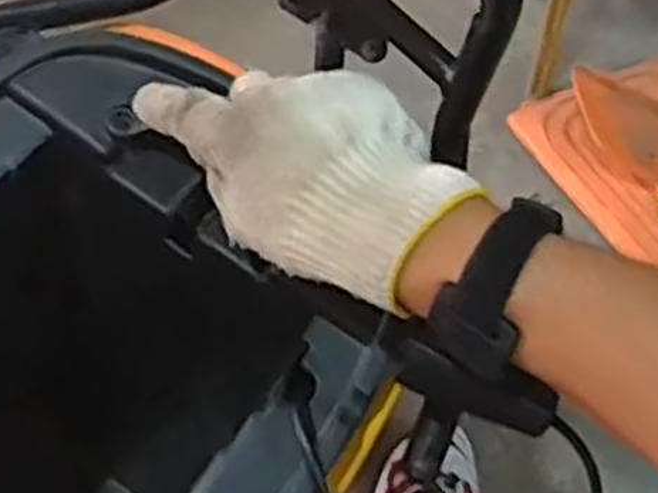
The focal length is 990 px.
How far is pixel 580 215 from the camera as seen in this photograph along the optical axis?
1273 mm

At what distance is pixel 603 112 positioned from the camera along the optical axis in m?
1.230

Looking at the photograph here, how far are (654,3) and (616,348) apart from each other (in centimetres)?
137.4

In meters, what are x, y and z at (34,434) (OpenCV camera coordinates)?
(-0.197, 0.125, 0.706)

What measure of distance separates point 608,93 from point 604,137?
2.28 inches

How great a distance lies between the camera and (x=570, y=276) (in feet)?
1.197

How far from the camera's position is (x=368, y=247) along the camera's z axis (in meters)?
0.394

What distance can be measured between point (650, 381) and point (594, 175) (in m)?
0.971

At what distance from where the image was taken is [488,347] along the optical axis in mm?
378

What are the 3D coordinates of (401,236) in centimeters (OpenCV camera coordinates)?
(2.9, -0.4, 38.7)

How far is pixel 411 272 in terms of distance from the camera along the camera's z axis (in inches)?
15.34

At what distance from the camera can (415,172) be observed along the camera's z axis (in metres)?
0.407

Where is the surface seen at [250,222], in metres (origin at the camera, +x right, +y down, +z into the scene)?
(-0.033, -0.011, 0.439)

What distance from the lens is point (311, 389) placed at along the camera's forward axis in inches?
18.98

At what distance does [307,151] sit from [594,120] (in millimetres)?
891

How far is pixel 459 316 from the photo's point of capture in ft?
1.246
